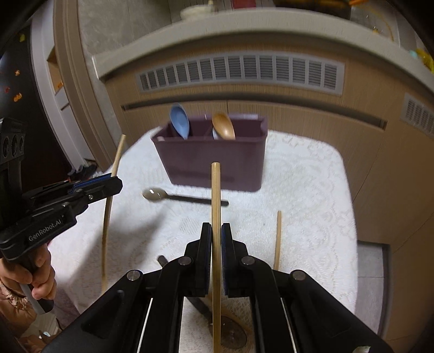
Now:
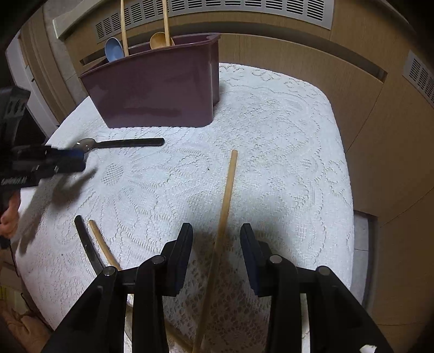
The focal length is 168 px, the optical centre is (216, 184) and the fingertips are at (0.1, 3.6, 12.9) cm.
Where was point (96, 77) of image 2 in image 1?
[168, 147]
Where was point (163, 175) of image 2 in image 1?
[234, 228]
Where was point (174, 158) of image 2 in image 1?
[239, 216]
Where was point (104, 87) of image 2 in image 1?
[175, 156]
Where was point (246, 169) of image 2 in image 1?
[287, 224]
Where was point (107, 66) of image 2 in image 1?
[180, 142]
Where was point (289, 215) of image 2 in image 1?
[315, 251]
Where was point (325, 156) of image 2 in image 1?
[337, 208]
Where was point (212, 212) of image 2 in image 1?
[269, 252]
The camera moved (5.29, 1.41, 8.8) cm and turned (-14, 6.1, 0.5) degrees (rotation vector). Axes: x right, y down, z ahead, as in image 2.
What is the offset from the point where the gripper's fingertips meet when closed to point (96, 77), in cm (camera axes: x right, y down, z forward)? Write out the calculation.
Match in image 1: (168, 147)
Lens distortion: too large to triangulate
Estimated depth ≈ 13.4 cm
Right of the camera ≈ -14.7 cm
Down from the camera ≈ -13.2 cm
From the fingertips = (right, down, depth) − fingertips = (-14.7, -13.2, 13.4) − (0.1, 3.6, 12.9) = (-14.8, -16.8, 0.5) cm
If I closed now, would that point be between the fingertips? no
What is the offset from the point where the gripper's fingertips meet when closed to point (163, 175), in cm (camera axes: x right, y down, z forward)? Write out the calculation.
Match in image 1: (234, 228)
Lens distortion: small
Without the rotation = (234, 228) rotated by (14, -6.1, -0.5) degrees = (216, 186)
Disparity in x = 216 − 163 = 53 px
Pixels from centre = 216 − 216 = 0 px
Depth = (focal length × move right − pixels from centre × move ahead) / disparity = (168 × 5.29 − 0 × 8.8) / 53 = (888.72 − 0) / 53 = 888.72 / 53 = 16.8 cm
Right of the camera = (x − centre x) × depth / focal length = (163 − 216) × 16.8 / 168 = -5.3 cm
Down from the camera = (y − centre y) × depth / focal length = (175 − 184) × 16.8 / 168 = -0.9 cm
From the fingertips = (right, down, depth) − fingertips = (-5.3, -0.9, 16.8) − (0.1, 3.6, 12.9) = (-5.4, -4.5, 3.9) cm
If I closed now, would that point be between the fingertips? no
